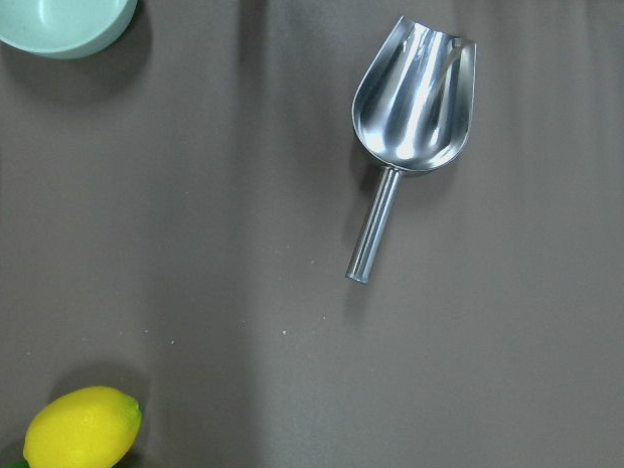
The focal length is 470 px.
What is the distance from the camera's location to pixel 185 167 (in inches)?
16.29

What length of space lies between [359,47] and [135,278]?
28.8 centimetres

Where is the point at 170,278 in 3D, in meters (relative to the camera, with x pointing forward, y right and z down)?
(0.410, -0.124, 0.039)

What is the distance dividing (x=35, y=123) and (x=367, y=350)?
358 mm

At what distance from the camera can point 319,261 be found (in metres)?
0.412

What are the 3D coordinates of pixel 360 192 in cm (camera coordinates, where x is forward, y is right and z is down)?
(41.5, 4.4, -3.7)

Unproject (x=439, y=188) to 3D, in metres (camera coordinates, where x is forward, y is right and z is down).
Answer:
(0.417, 0.114, -0.041)

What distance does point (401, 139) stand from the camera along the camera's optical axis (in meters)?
0.390

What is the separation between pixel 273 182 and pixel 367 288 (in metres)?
0.126

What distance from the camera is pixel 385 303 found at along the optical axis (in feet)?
1.351

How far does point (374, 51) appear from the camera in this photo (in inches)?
16.59

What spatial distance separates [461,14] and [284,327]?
12.83 inches

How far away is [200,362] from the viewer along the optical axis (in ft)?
1.335

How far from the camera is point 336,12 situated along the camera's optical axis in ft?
1.385

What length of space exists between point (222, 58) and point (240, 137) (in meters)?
0.073

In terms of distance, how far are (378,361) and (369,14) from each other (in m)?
0.313

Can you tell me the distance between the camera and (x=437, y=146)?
1.272 ft

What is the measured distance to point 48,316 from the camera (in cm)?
40.6
